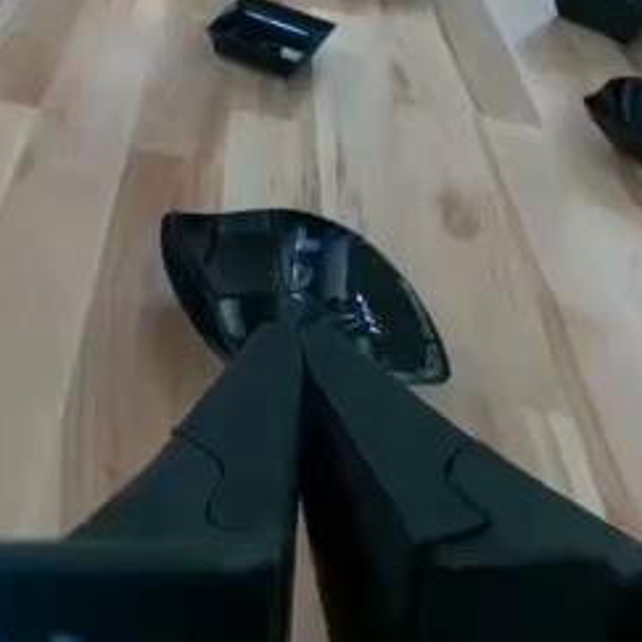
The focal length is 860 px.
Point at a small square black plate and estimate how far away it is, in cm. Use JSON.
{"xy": [262, 33], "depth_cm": 47.3}
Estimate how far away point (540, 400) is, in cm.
30.9
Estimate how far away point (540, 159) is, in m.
0.447
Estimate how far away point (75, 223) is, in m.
0.337
